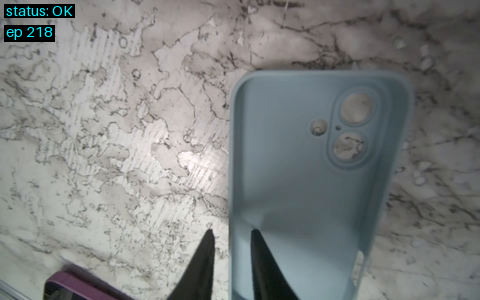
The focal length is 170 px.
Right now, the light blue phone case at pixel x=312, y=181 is 0.054 metres from the gripper tips.
